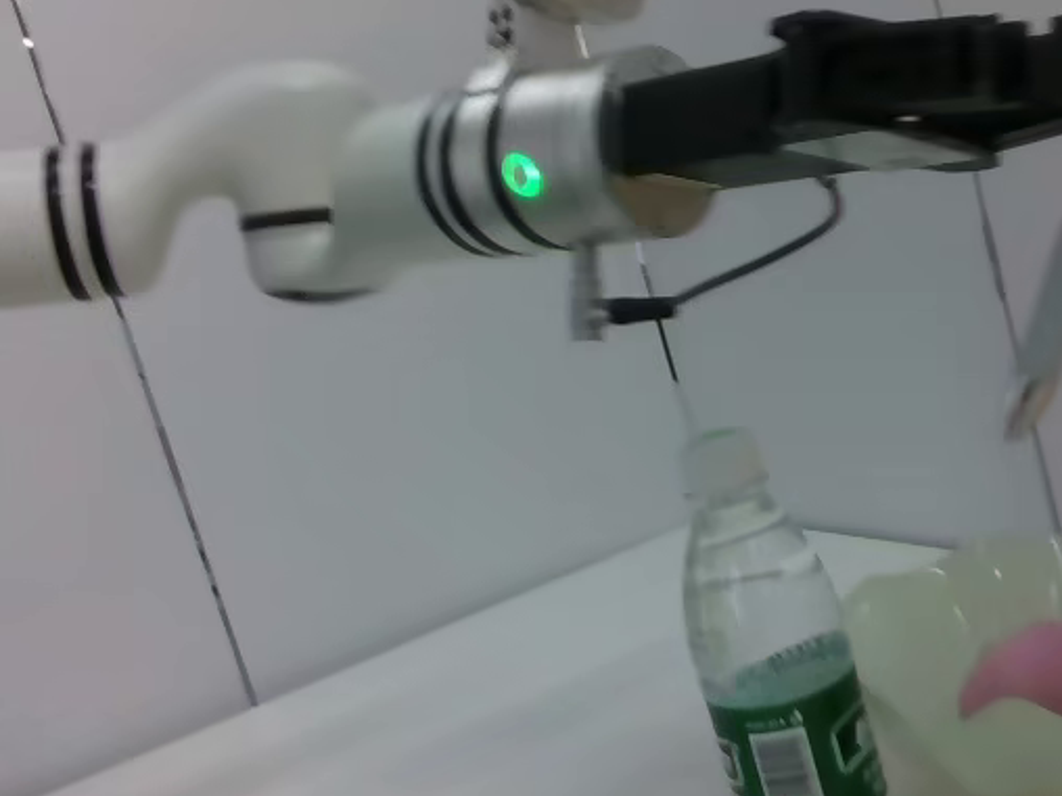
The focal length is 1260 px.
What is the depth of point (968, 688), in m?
0.547
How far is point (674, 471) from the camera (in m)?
1.112
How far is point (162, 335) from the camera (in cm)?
90.4
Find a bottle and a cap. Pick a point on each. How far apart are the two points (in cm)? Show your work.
Bottle: pixel (768, 642), depth ≈ 46.2 cm
Cap: pixel (722, 460), depth ≈ 46.2 cm
Difference in the image plane ≈ 6.8 cm
Depth difference = 46.2 − 46.2 = 0.0 cm
Total distance = √(difference in the image plane² + depth difference²) = √(6.8² + 0.0²) = 6.8 cm
